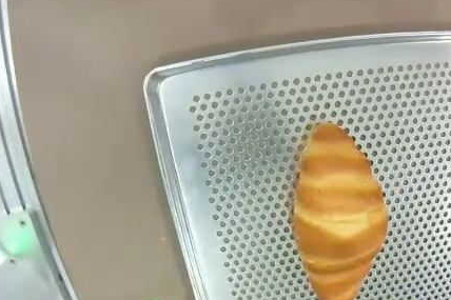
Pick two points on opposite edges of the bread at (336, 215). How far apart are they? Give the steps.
Physical size ≈ 6.7 cm
Edge pixels: (294, 214), (387, 218)
Size in pixels = √((387 - 294)² + (218 - 214)²) = 93 px
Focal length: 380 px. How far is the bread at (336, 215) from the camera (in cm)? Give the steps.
Depth = focal length · physical size / size in pixels = 380 · 6.7 / 93 = 27.4 cm
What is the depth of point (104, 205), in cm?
28.4
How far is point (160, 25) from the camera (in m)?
0.25
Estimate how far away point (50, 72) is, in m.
0.25
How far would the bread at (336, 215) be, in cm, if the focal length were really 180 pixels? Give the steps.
Depth = focal length · physical size / size in pixels = 180 · 6.7 / 93 = 13.0 cm
